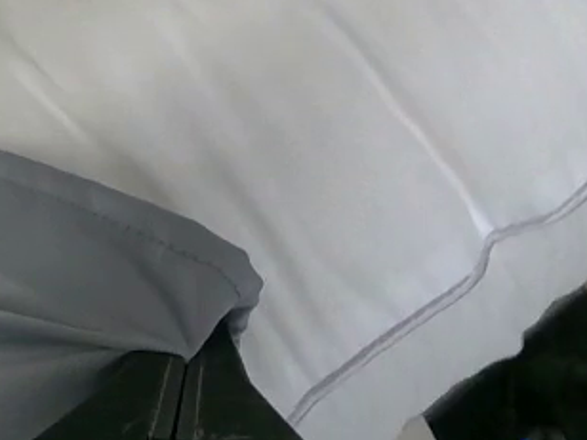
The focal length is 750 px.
(1) nearer the camera? the surface at (92, 406) or the surface at (445, 431)
Solution: The surface at (92, 406) sits closer.
(2) Which one is less deep in the scene, the surface at (572, 416) or the surface at (117, 427)?
Solution: The nearer one is the surface at (117, 427).
(3) Check if the surface at (111, 406) is closer to camera than the surface at (225, 353).
Solution: Yep
(4) What distance separates the surface at (479, 387) from the camera (cm)? Roughly is fine.
Solution: I'd say 62 cm.
(5) Can you measure the surface at (111, 406) to the surface at (479, 387) (cm)? Roughly is fine.
Solution: Roughly 57 cm in a straight line.
